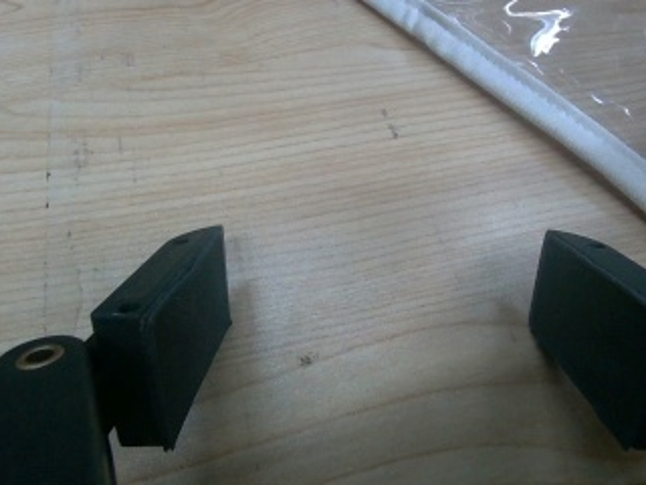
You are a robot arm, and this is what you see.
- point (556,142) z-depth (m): 0.124
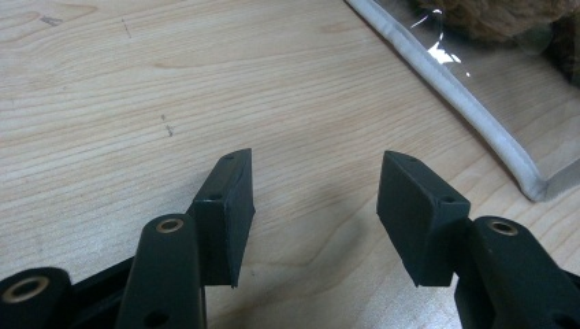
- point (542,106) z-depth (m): 0.159
